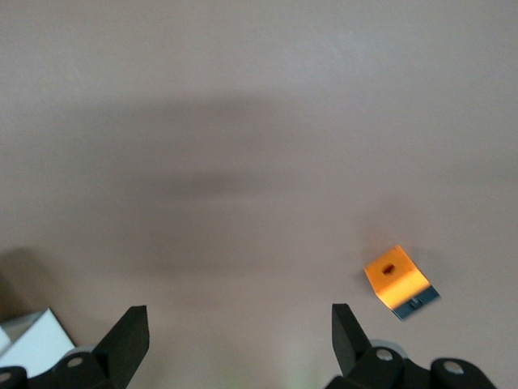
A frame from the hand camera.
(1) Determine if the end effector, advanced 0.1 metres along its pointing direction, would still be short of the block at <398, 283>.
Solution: Yes.
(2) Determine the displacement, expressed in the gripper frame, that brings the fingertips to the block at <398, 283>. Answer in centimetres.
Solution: 21.7 centimetres to the right, 10.3 centimetres down, 28.4 centimetres forward.
